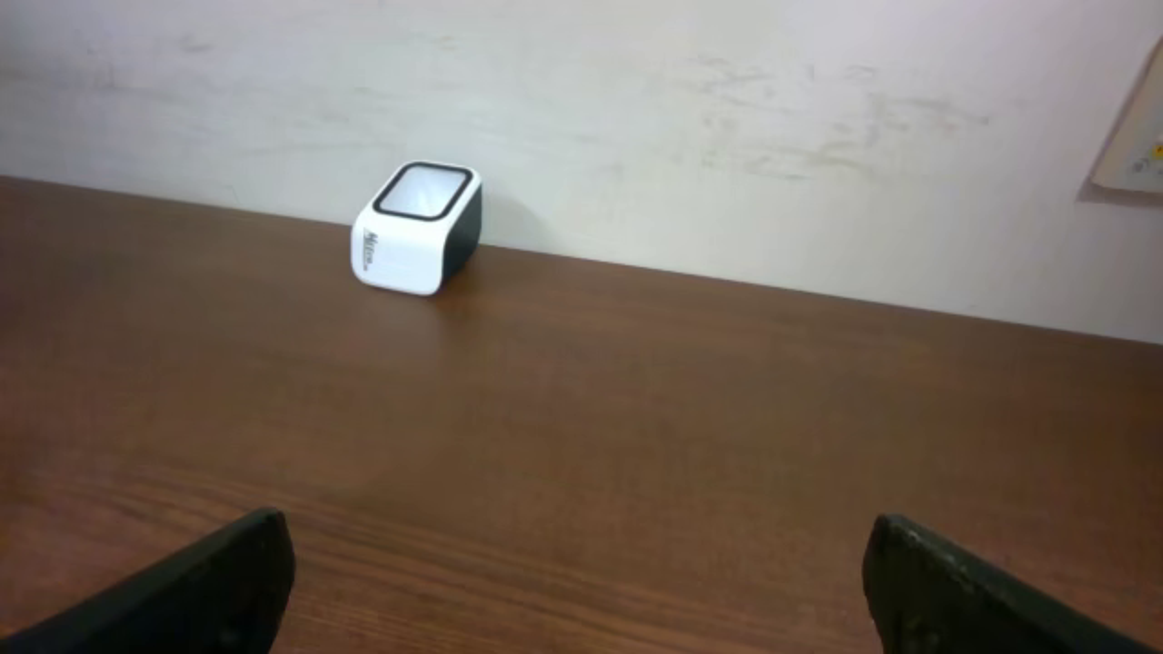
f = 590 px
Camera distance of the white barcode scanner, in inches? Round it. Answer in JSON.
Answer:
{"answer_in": 20}
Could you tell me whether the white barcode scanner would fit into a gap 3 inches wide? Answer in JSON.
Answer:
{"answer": false}
